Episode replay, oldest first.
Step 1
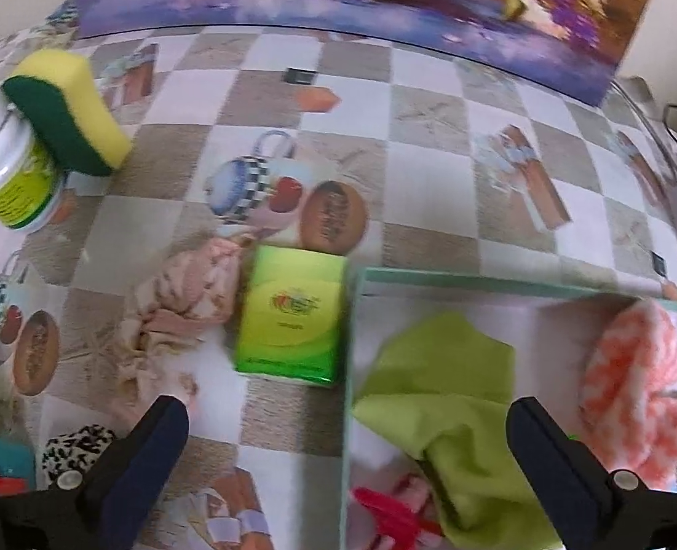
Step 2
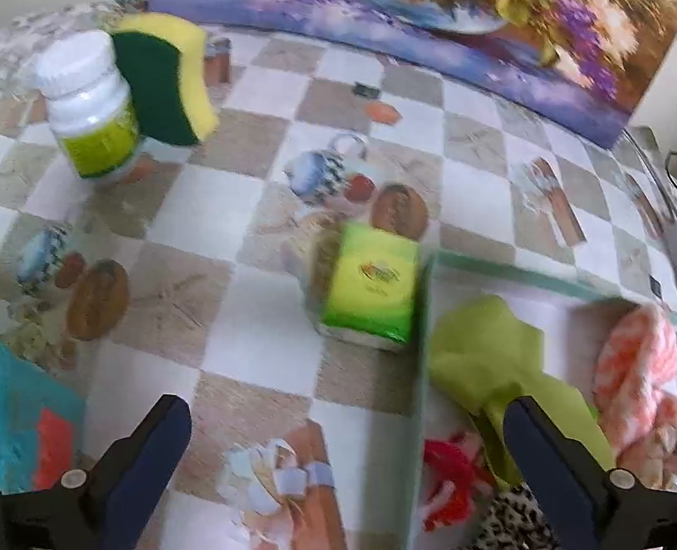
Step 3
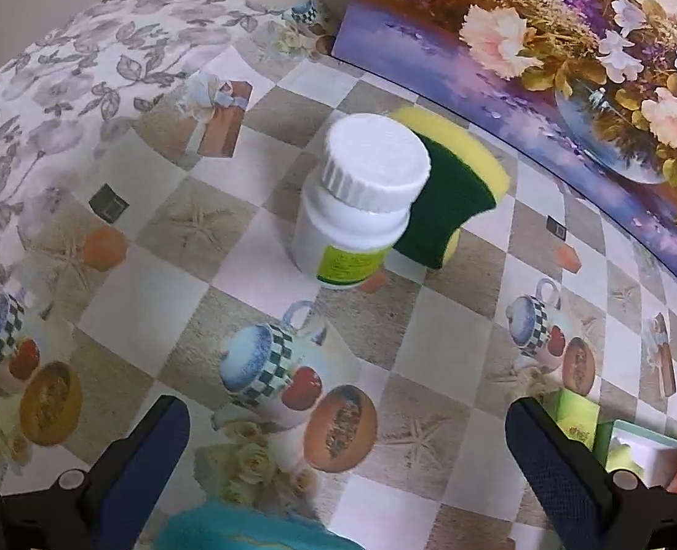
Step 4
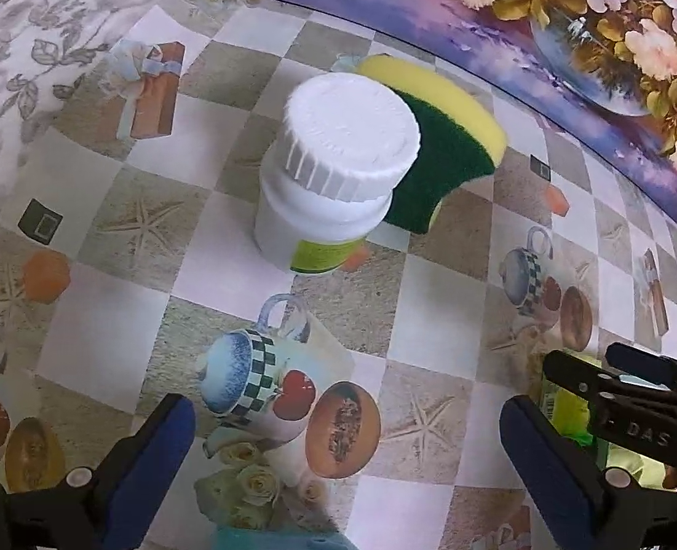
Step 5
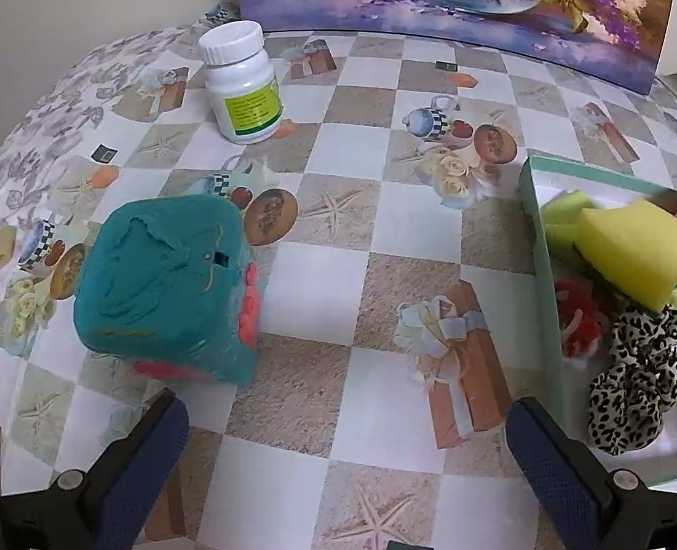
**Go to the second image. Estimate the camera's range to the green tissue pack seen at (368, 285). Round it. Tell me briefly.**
Approximately 0.20 metres.

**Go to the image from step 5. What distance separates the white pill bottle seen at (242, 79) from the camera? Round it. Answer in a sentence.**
It's roughly 0.26 metres from the lens.

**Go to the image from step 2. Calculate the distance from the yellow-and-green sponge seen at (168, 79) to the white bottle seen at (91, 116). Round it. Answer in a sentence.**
It comes to 0.05 metres.

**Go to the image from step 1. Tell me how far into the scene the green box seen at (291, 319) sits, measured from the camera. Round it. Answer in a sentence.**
I'd estimate 0.17 metres.

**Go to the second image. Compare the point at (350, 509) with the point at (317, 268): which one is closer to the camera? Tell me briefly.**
Should be the point at (350, 509).

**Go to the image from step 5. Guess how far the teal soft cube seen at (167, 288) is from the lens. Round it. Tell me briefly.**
Depth: 0.14 metres.

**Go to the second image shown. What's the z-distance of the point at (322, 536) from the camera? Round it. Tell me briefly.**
Approximately 0.16 metres.

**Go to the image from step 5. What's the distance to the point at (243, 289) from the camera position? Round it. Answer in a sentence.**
That's 0.18 metres.

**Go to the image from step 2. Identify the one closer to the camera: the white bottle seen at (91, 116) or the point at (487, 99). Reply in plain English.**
The white bottle seen at (91, 116), by the look of it.

